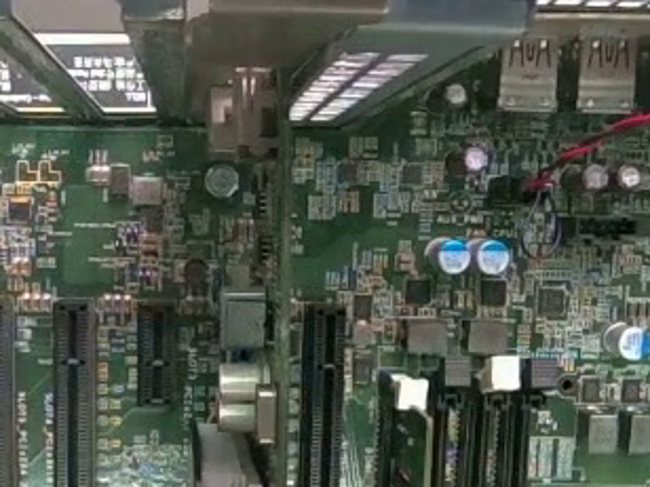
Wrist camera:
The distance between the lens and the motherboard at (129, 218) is 202 mm.
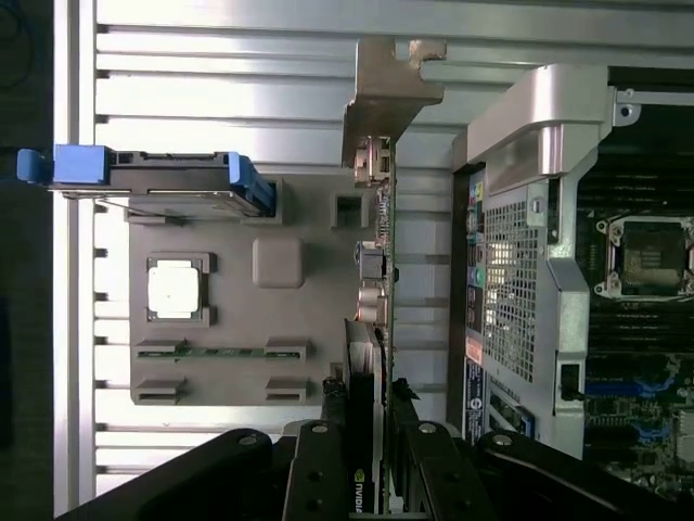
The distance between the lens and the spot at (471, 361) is 379 mm.
